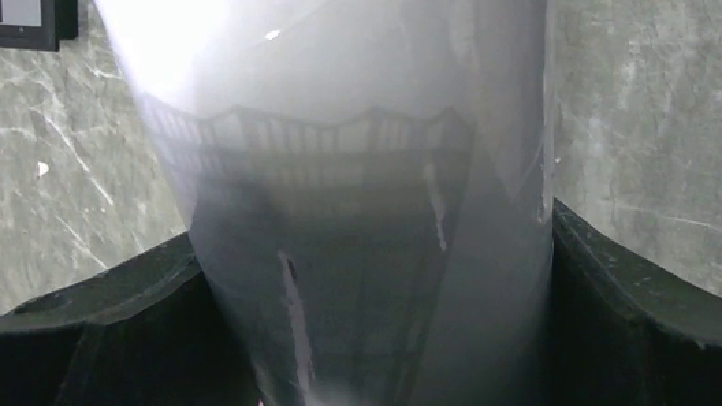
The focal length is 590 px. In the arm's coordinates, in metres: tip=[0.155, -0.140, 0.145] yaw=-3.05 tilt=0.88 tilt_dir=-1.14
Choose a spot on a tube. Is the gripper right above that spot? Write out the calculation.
Tube: pixel (364, 71)
Going straight down, the gripper lands at: (534, 147)
Offset right in the image ≈ 0.028 m, ignoring height (the point only appears left of the landing spot because of the viewpoint)
Offset up in the image ≈ 0.031 m
Image right, in the arm's axes = (cos(yaw), sin(yaw)) = (cos(-3.05), sin(-3.05)) = (-0.996, -0.091)
Image up, in the arm's axes = (-sin(yaw), cos(yaw)) = (0.091, -0.996)
Move = offset right × image right + offset up × image up = 0.028 × (-0.996, -0.091) + 0.031 × (0.091, -0.996) = (-0.025, -0.033) m
Target = tip + move = (0.155, -0.140) + (-0.025, -0.033) = (0.130, -0.173) m
Distance to move = √((-0.025)² + (-0.033)²) = 0.041 m
Lined up (within 0.02 m)? 0.041 ≥ 0.02, so no
